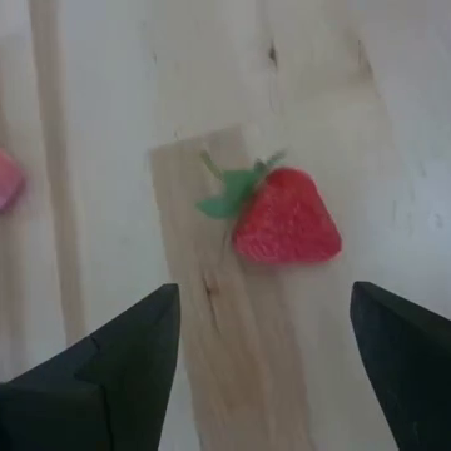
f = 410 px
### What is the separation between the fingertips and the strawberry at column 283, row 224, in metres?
0.022m

